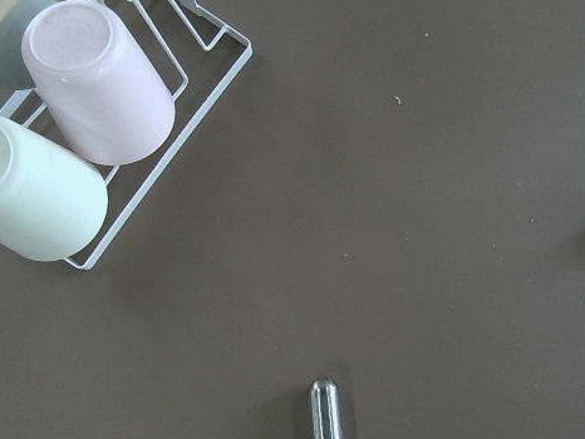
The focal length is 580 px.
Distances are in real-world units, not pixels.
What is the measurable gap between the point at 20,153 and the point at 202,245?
0.575 ft

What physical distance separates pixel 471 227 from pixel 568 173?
0.311ft

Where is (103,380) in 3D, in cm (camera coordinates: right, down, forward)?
(-14.5, 12.4, 45.6)

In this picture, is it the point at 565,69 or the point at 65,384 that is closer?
the point at 65,384

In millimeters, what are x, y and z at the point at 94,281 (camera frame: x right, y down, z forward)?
(-155, 49, 470)

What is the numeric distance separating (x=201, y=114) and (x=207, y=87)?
0.025 m

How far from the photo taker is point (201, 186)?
481mm

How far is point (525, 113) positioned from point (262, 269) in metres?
0.255

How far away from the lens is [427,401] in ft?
1.462

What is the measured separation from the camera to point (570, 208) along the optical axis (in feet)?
1.537

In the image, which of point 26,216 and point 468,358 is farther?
point 468,358

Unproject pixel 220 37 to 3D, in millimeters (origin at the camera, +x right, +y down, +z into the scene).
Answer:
(-59, -151, 497)

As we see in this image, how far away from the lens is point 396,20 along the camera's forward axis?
0.502 m

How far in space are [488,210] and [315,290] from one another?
0.157m

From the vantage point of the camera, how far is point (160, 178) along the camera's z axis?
0.484m

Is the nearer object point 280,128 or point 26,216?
point 26,216

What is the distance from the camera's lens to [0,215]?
32.6 centimetres

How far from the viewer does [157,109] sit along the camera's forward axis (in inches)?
15.05

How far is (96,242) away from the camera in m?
0.474

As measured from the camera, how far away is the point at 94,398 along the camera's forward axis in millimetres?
454

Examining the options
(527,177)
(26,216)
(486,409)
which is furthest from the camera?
(527,177)

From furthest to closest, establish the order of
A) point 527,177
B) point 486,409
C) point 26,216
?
1. point 527,177
2. point 486,409
3. point 26,216

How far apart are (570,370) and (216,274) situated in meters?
0.292
